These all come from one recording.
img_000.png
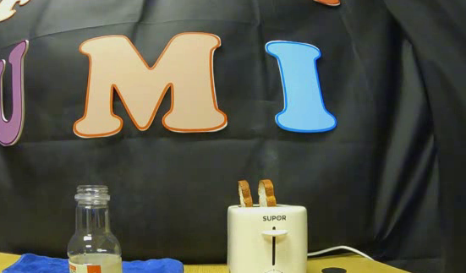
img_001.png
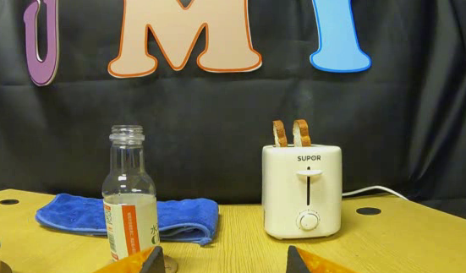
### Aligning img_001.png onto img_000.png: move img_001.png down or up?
Down

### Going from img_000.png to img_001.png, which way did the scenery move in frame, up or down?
Up

